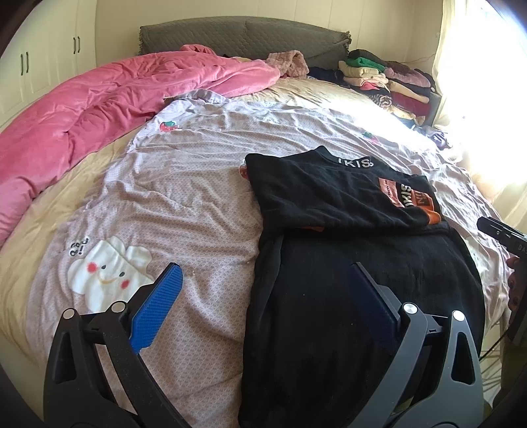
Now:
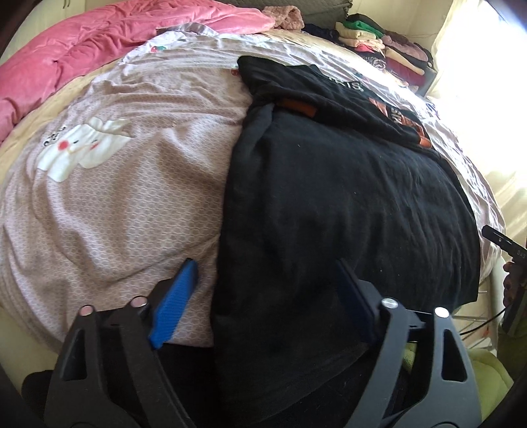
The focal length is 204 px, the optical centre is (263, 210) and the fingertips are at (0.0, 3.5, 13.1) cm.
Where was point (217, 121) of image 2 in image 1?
[232, 264]
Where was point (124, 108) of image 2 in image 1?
[142, 229]
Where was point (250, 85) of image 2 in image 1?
[259, 201]
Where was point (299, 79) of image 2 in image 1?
[307, 183]
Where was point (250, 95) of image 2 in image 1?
[260, 214]
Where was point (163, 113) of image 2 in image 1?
[181, 254]
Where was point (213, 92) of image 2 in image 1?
[225, 213]
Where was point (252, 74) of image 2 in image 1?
[261, 189]
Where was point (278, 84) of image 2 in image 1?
[286, 204]
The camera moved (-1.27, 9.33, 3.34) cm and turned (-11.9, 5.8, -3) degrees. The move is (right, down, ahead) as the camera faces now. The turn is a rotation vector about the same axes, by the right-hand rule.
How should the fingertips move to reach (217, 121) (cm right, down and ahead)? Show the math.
Match in image 1: (232, 264)
Lens distortion: too large to triangulate
Depth ≈ 17.3 cm
Right of the camera ≈ -4.2 cm
Down from the camera ≈ -8.3 cm
From the fingertips = (right, down, depth) − fingertips = (-4.2, -8.3, 17.3) − (0.0, 3.5, 13.1) = (-4.2, -11.8, 4.2) cm
If I closed now, would that point be between the fingertips? no
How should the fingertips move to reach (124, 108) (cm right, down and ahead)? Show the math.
Match in image 1: (142, 229)
Lens distortion: too large to triangulate
Depth ≈ 17.8 cm
Right of the camera ≈ -16.5 cm
Down from the camera ≈ -12.2 cm
From the fingertips = (right, down, depth) − fingertips = (-16.5, -12.2, 17.8) − (0.0, 3.5, 13.1) = (-16.5, -15.7, 4.7) cm
If I closed now, would that point be between the fingertips? no
